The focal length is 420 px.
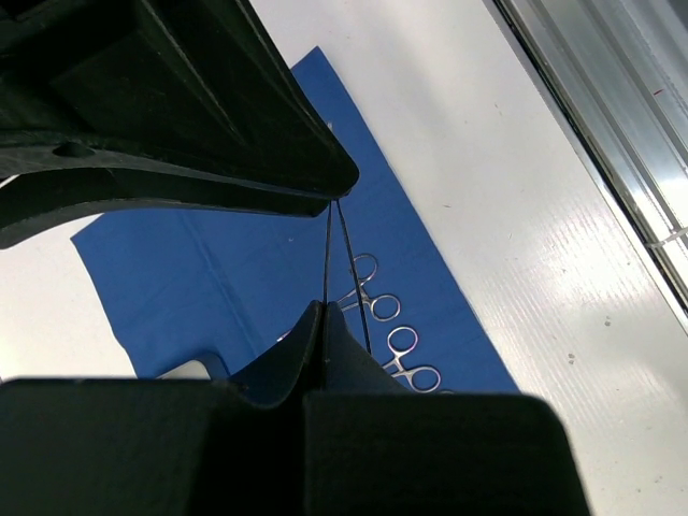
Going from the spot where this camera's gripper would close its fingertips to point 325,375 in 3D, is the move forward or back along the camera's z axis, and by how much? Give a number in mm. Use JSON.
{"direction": "back", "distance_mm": 66}

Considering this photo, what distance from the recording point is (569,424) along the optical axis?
13.85 inches

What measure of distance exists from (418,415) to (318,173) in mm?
105

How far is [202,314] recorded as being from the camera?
1.459ft

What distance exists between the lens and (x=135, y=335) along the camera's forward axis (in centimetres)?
47.1

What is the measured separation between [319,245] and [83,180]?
0.27m

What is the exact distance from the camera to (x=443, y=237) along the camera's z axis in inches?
14.65

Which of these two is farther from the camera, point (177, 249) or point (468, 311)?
point (177, 249)

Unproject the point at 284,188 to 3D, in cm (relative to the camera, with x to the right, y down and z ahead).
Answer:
(-1.8, -2.2, 12.8)

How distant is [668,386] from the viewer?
33.0cm

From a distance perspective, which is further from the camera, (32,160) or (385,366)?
(385,366)

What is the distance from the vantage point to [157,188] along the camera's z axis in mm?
143

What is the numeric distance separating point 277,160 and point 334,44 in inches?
12.43

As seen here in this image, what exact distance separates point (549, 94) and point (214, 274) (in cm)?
35.2

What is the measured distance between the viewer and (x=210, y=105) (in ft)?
0.39

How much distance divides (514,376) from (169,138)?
1.125 feet

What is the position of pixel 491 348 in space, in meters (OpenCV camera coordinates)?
(0.129, 0.076, 0.364)

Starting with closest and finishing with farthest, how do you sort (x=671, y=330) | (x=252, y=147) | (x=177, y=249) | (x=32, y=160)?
(x=32, y=160) < (x=252, y=147) < (x=671, y=330) < (x=177, y=249)

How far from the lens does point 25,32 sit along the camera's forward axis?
0.09 metres

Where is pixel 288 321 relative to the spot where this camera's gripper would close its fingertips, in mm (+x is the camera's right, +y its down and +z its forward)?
(-47, 43, 267)

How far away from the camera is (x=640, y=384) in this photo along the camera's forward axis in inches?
13.21

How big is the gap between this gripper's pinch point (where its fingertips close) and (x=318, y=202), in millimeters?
43

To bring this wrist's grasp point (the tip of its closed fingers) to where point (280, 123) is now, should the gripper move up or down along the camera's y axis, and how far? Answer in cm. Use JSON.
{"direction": "up", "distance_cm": 5.9}

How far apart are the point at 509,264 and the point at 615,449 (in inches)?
6.86

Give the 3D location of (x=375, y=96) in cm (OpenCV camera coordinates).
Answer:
(3.0, -14.9, 38.1)

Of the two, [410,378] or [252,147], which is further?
[410,378]

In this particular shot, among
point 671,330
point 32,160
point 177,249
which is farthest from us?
point 177,249
